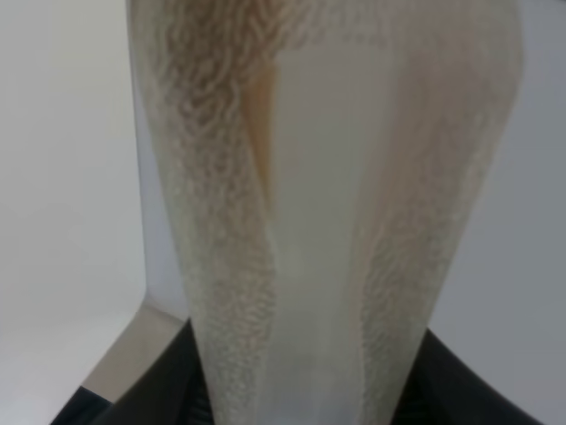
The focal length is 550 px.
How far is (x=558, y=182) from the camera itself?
0.280 meters

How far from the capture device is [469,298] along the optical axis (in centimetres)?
33.0

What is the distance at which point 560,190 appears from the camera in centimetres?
28.2

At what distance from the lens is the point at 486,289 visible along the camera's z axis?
0.323 meters

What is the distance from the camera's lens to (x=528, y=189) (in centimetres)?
28.6

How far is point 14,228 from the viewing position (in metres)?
0.256

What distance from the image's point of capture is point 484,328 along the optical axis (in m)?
0.341

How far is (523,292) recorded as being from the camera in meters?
0.316

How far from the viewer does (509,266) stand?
0.310m
